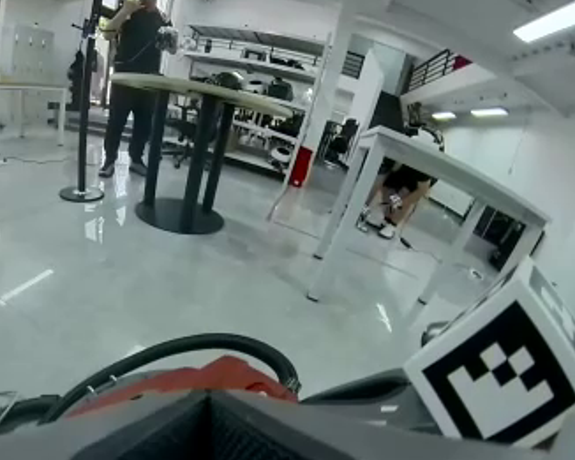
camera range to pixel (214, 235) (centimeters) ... 144
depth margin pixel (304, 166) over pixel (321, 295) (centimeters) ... 228
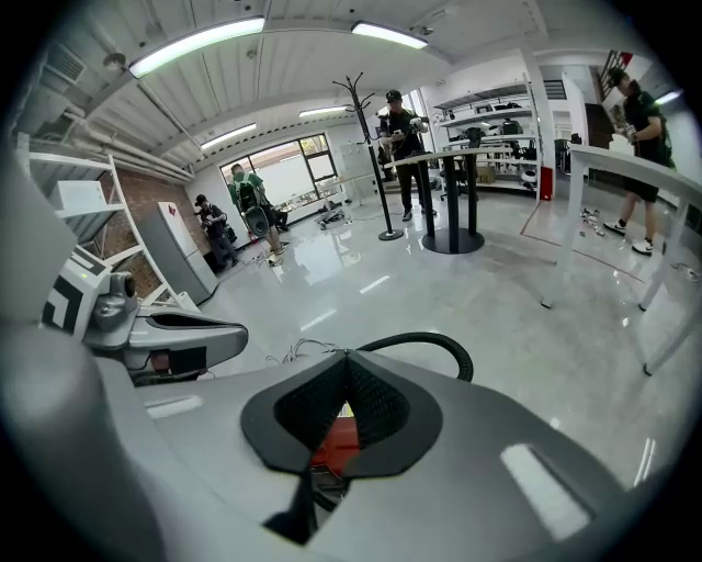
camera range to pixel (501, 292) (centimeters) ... 71
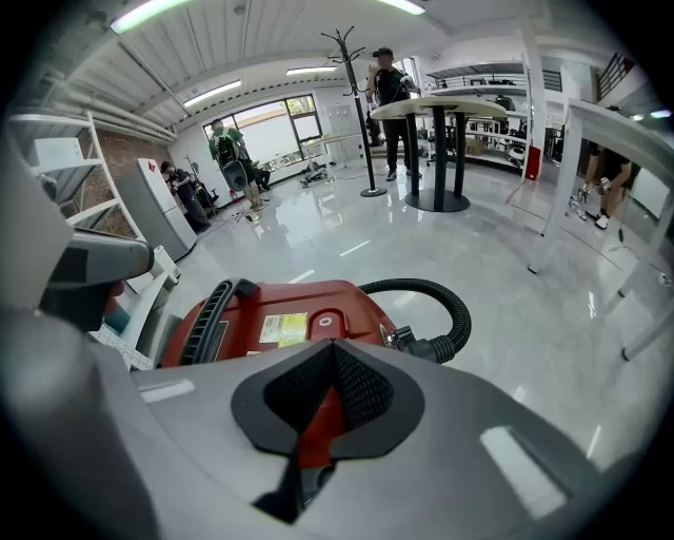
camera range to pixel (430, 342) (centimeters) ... 21
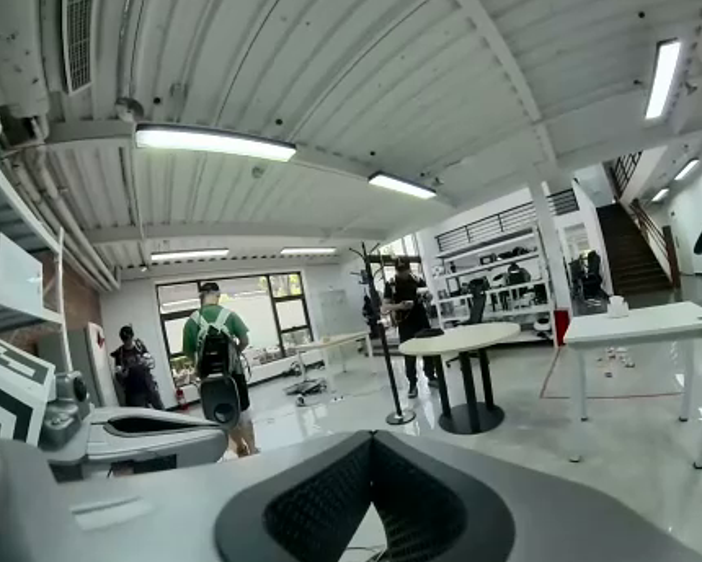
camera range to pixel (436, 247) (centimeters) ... 619
